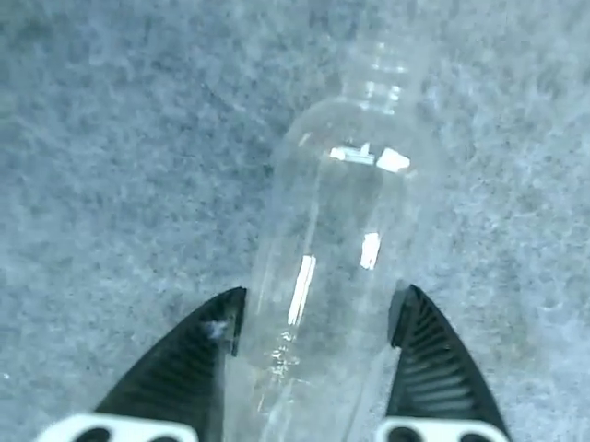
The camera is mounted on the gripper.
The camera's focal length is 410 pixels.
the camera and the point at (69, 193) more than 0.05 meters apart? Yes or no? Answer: yes
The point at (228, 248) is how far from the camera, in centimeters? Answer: 12.9
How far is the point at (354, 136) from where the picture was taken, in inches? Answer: 4.5
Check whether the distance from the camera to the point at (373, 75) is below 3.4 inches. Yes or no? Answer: no
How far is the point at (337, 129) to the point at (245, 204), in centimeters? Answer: 3.5
